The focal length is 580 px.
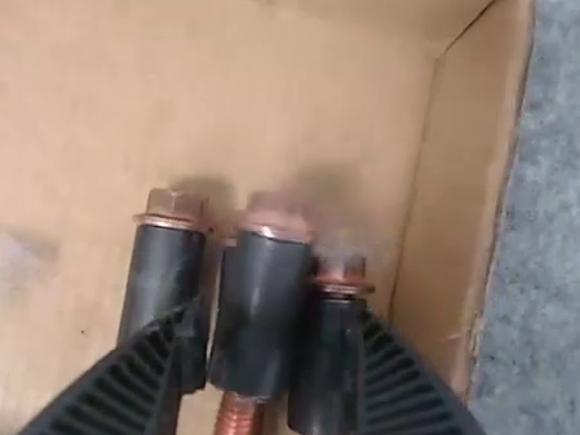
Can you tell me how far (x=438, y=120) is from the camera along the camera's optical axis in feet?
0.571

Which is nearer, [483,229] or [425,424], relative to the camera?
[425,424]

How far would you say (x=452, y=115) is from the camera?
6.59 inches

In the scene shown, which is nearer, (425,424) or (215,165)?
(425,424)

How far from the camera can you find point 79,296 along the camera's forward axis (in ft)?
0.529

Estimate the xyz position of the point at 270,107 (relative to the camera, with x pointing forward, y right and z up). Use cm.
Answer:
(17.4, -0.6, 3.3)

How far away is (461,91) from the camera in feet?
0.544

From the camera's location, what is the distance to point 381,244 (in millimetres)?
173

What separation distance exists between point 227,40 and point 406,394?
0.120 m

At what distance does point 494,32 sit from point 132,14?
10.3 centimetres

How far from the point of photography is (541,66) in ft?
0.599

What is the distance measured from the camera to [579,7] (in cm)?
18.7

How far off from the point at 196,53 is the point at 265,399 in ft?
0.334

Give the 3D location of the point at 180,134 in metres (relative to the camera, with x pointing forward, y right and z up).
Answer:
(0.170, -0.032, 0.024)

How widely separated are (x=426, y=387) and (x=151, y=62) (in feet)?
0.402

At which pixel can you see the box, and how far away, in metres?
(461, 160), 0.157 metres

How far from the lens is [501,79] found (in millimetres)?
148

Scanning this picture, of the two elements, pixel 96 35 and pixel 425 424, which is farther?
pixel 96 35
